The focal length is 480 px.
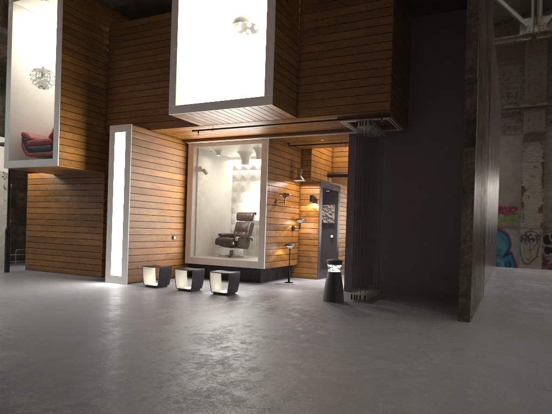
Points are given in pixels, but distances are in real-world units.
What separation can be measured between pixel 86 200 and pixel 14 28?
12.3 feet

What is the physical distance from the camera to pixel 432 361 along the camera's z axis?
172 inches

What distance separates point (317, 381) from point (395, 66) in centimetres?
576

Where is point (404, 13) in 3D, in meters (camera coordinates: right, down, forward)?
(2.19, -3.71, 8.15)

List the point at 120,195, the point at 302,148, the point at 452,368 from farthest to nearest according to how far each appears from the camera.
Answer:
the point at 302,148, the point at 120,195, the point at 452,368

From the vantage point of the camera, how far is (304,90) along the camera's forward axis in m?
8.09

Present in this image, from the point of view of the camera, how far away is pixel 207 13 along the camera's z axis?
29.2ft

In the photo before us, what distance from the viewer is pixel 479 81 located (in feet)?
21.4

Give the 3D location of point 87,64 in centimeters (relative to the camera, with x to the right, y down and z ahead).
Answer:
(-381, -335, 964)

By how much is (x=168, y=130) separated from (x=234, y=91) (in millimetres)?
1548

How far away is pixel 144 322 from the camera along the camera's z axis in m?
5.67

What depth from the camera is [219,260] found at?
10.3 meters

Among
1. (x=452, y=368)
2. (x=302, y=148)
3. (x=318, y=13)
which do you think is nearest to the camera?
(x=452, y=368)

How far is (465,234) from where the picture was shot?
6386 millimetres

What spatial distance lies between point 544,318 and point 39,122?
1028 centimetres

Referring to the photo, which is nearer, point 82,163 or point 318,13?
point 318,13

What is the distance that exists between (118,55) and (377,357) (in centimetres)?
852

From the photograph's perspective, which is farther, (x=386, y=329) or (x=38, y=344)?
(x=386, y=329)

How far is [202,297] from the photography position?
7.78 meters

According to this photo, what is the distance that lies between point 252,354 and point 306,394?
110 centimetres

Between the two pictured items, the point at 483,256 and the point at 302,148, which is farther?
the point at 302,148

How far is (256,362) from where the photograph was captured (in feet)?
13.6

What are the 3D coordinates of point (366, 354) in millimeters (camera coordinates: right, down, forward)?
(860, 1175, 4521)
